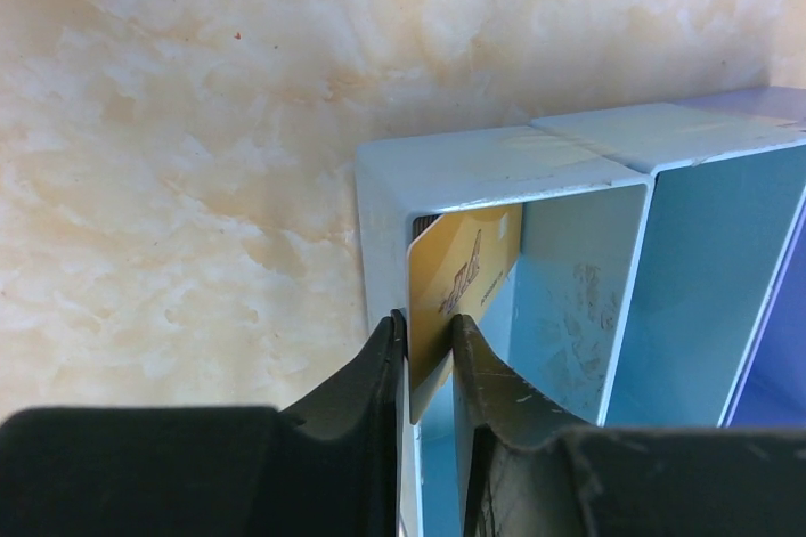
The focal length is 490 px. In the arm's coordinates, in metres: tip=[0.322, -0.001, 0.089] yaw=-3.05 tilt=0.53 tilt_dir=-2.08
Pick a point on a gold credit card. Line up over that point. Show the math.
Gold credit card: at (462, 254)
Where the gripper would land: (428, 327)
Gap right in the picture ~ 0.012 m
Gap up in the picture ~ 0.020 m
Picture right, in the arm's axes = (cos(yaw), sin(yaw)) = (cos(-3.05), sin(-3.05)) = (-0.996, -0.091)
Picture up, in the arm's axes = (-sin(yaw), cos(yaw)) = (0.091, -0.996)
Move = gap right * picture right + gap up * picture up = 0.012 * (-0.996, -0.091) + 0.020 * (0.091, -0.996) = (-0.010, -0.021) m
Goal = tip + move = (0.322, -0.001) + (-0.010, -0.021) = (0.312, -0.022) m
Distance to move = sqrt((-0.010)**2 + (-0.021)**2) = 0.023 m
Lined up before moving (within 0.02 m)? 0.023 >= 0.02, so no
